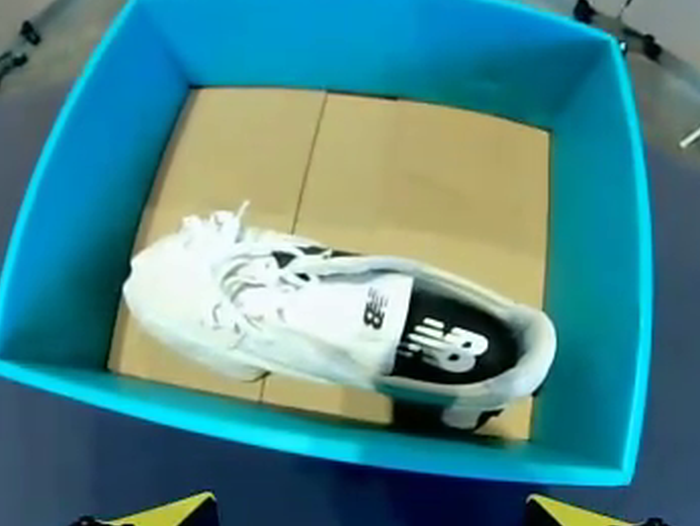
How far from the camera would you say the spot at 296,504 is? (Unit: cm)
28.5 cm
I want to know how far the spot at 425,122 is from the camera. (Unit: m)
0.371 m
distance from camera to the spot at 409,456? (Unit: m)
0.167 m
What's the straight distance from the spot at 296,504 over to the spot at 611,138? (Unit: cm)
35.0 cm
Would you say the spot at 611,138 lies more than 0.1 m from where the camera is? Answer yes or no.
Yes
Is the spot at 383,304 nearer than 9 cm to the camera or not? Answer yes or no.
No
